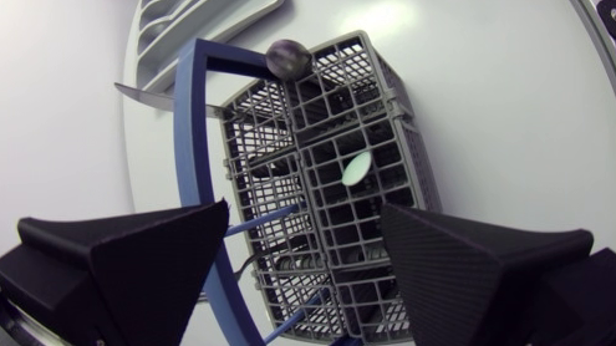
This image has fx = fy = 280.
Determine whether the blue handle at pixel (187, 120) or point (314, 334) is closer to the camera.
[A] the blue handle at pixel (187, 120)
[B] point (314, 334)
A
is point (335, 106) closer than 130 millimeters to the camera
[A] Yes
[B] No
B
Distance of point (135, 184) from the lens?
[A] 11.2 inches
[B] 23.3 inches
B
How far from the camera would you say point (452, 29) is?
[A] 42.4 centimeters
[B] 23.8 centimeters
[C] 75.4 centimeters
B
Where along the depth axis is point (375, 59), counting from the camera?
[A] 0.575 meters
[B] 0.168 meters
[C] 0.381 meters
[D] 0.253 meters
B
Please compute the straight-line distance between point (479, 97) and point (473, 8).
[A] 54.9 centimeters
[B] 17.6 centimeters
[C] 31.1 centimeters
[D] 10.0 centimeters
D
